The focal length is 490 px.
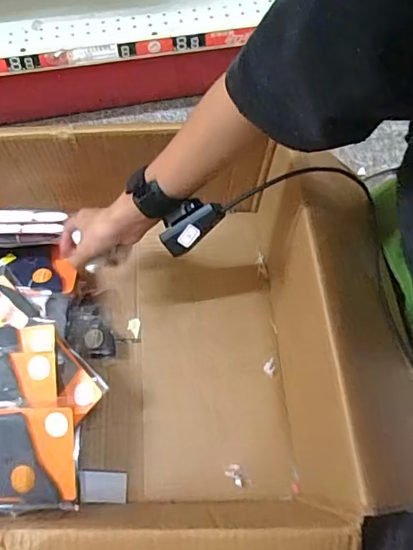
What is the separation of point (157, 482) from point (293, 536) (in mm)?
257

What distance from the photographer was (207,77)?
0.815 metres

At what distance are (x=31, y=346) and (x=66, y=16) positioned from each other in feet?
1.640

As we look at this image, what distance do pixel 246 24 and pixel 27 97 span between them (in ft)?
1.262

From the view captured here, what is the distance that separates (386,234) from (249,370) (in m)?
0.267

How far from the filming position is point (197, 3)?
721mm

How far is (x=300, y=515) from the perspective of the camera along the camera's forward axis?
674mm

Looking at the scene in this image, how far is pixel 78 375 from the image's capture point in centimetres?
63.5

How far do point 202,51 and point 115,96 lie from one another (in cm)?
18.1

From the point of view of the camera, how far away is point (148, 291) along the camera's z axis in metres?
0.763

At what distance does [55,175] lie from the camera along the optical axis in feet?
2.203

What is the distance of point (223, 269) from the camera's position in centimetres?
78.5

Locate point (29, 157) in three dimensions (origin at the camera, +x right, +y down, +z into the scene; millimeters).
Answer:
(-241, -159, 627)

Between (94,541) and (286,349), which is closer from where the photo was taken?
(94,541)

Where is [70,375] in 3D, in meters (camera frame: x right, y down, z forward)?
(-0.174, 0.120, 0.629)

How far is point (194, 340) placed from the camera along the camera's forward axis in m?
0.755

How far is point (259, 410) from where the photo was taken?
72.4 centimetres

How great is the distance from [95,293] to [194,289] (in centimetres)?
15.1

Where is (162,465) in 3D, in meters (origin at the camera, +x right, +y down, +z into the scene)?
(-0.064, 0.239, 0.686)
